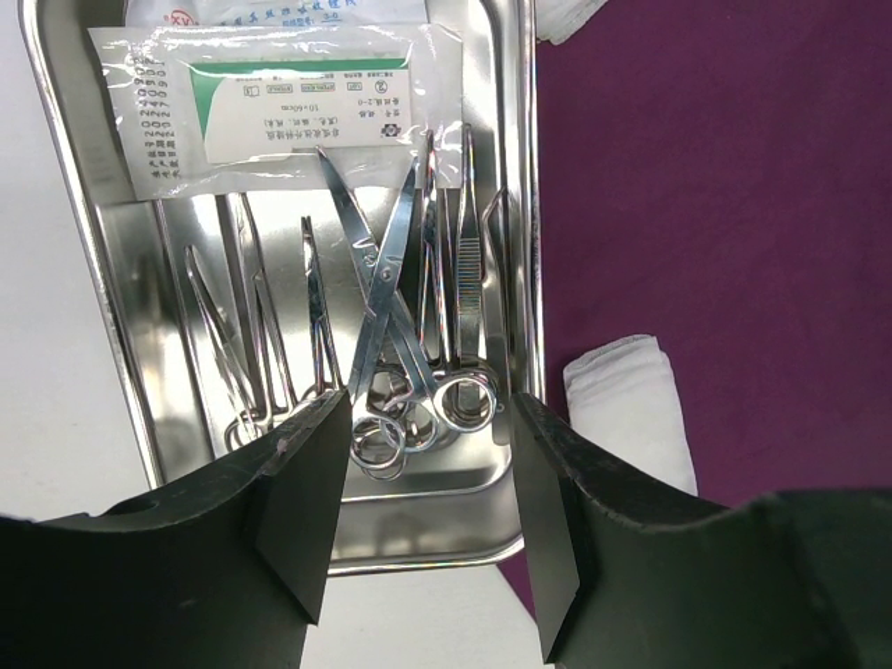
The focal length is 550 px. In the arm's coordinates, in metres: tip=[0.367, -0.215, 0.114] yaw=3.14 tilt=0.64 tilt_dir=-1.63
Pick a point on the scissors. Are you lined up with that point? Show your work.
Scissors: at (425, 390)
Spot straight below the gripper: (428, 327)
Offset right in the picture ≈ -0.001 m
Offset up in the picture ≈ -0.028 m
Picture right, in the arm's axes = (cos(yaw), sin(yaw)) = (cos(3.14), sin(3.14)) = (-1.000, 0.002)
Picture up, in the arm's axes = (-sin(yaw), cos(yaw)) = (-0.002, -1.000)
Move = offset right × picture right + offset up × picture up = -0.001 × (-1.000, 0.002) + (-0.028) × (-0.002, -1.000) = (0.001, 0.028) m
Target = tip + move = (0.367, -0.215) + (0.001, 0.028) = (0.368, -0.187) m
Distance to move = √(0.001² + 0.028²) = 0.028 m
Lined up (within 0.02 m)? 0.028 ≥ 0.02, so no
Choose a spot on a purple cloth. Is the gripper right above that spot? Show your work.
Purple cloth: at (717, 133)
Spot straight below the gripper: (428, 327)
Offset right in the picture ≈ 0.121 m
Offset up in the picture ≈ 0.080 m
Picture right, in the arm's axes = (cos(yaw), sin(yaw)) = (cos(3.14), sin(3.14)) = (-1.000, 0.002)
Picture up, in the arm's axes = (-sin(yaw), cos(yaw)) = (-0.002, -1.000)
Move = offset right × picture right + offset up × picture up = 0.121 × (-1.000, 0.002) + 0.080 × (-0.002, -1.000) = (-0.121, -0.080) m
Target = tip + move = (0.367, -0.215) + (-0.121, -0.080) = (0.246, -0.295) m
Distance to move = √((-0.121)² + (-0.080)²) = 0.145 m
Lined up (within 0.02 m)? 0.145 ≥ 0.02, so no
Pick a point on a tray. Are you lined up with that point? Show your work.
Tray: at (448, 514)
Spot straight below the gripper: (428, 327)
Offset right in the picture ≈ 0.008 m
Offset up in the picture ≈ -0.090 m
Picture right, in the arm's axes = (cos(yaw), sin(yaw)) = (cos(3.14), sin(3.14)) = (-1.000, 0.002)
Picture up, in the arm's axes = (-sin(yaw), cos(yaw)) = (-0.002, -1.000)
Move = offset right × picture right + offset up × picture up = 0.008 × (-1.000, 0.002) + (-0.090) × (-0.002, -1.000) = (-0.008, 0.090) m
Target = tip + move = (0.367, -0.215) + (-0.008, 0.090) = (0.359, -0.125) m
Distance to move = √((-0.008)² + 0.090²) = 0.090 m
Lined up (within 0.02 m)? 0.090 ≥ 0.02, so no
